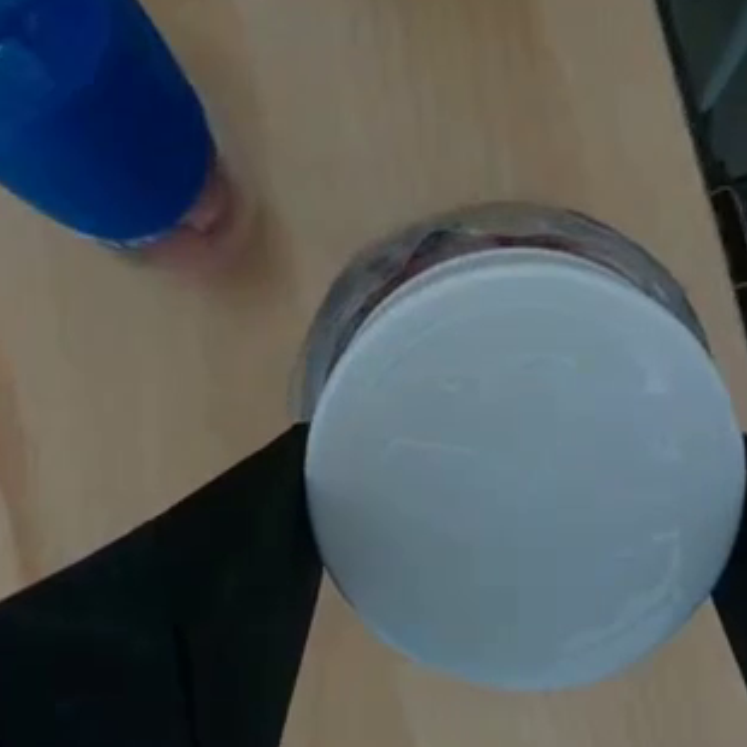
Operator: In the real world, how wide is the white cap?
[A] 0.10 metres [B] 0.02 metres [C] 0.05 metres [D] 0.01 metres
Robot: [C]
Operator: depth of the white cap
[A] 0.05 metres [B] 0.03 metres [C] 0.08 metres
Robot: [C]
